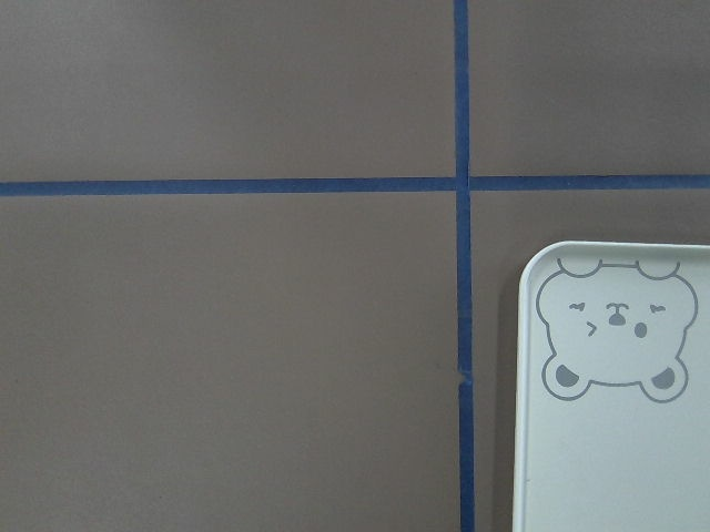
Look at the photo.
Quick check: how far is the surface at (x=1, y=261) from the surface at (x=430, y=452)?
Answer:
Looks like 33cm.
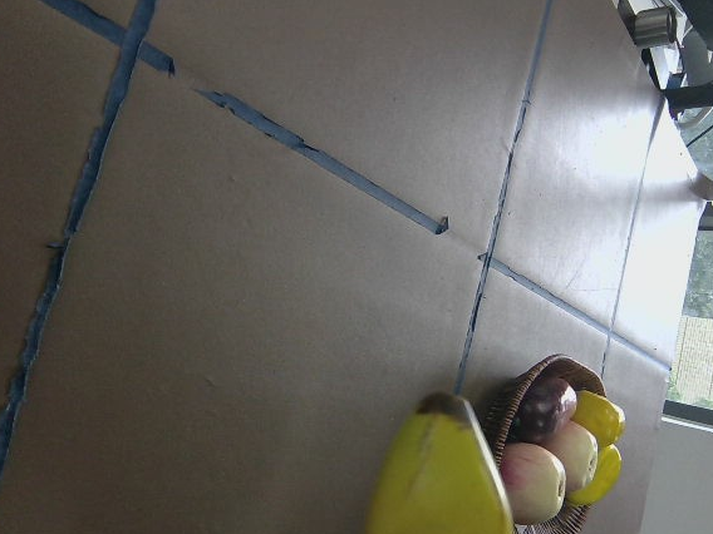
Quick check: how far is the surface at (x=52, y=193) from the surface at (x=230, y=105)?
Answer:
Looks like 12cm.
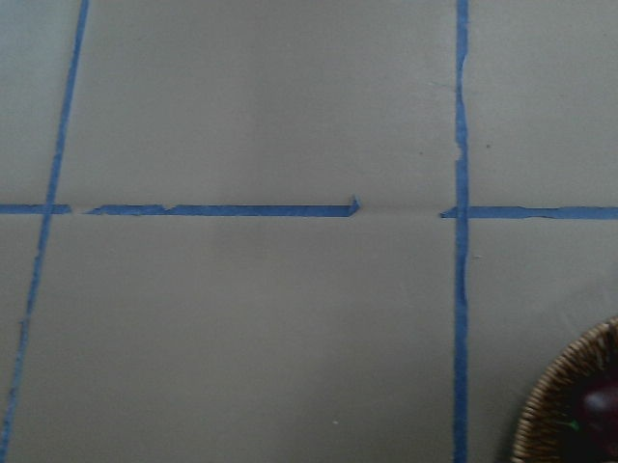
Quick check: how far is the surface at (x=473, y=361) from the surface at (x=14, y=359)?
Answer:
Looks like 41cm.
